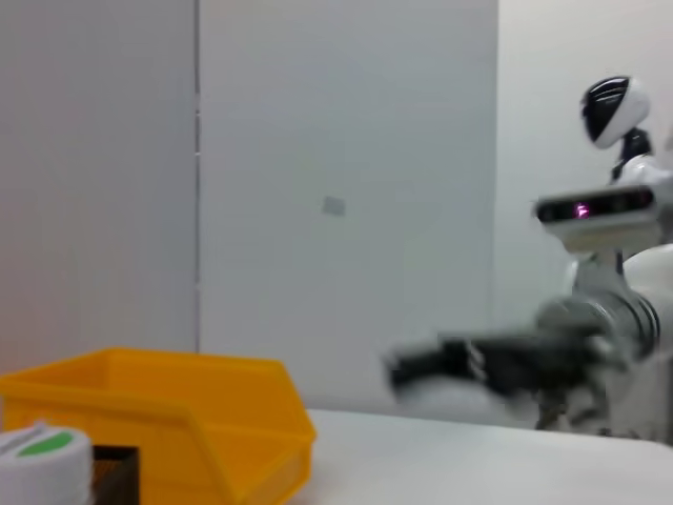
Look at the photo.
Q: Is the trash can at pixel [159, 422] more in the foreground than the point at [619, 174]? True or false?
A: true
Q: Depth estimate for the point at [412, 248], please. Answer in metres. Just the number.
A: 0.827
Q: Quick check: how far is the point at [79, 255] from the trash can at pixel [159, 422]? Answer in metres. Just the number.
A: 0.295
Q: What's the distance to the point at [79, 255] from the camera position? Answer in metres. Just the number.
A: 0.672
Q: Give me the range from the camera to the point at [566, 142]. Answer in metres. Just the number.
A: 2.390
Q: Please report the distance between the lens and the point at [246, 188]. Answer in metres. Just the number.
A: 0.885
